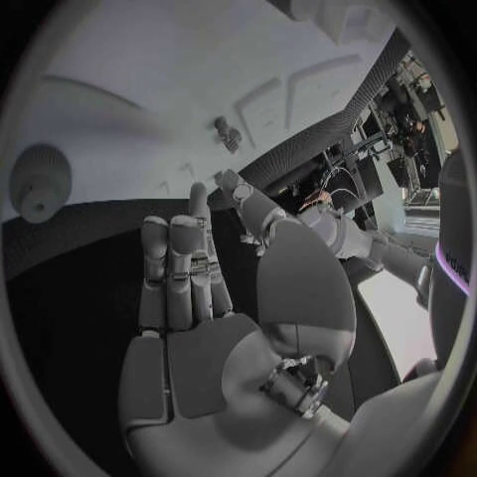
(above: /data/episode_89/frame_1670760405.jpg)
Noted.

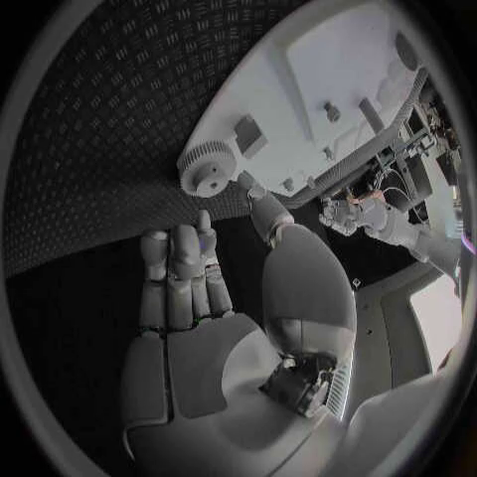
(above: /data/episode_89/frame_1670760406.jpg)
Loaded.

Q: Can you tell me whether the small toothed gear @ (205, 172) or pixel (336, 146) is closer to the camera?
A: the small toothed gear @ (205, 172)
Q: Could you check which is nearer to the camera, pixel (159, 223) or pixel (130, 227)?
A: pixel (130, 227)
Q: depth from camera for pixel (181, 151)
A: 10.7 cm
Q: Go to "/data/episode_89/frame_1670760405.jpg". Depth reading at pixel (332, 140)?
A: 38.5 cm
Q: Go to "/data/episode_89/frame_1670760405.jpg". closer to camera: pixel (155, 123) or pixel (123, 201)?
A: pixel (155, 123)
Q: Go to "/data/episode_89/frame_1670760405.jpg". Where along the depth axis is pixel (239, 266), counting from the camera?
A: 130.1 cm
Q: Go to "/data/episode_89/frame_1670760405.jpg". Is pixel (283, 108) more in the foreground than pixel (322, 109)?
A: yes
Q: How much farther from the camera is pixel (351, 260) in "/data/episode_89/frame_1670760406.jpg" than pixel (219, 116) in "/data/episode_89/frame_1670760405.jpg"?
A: 206.4 cm
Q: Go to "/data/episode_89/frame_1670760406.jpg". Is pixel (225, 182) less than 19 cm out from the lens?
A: yes
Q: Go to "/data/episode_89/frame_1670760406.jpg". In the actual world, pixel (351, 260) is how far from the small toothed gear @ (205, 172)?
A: 327.2 cm
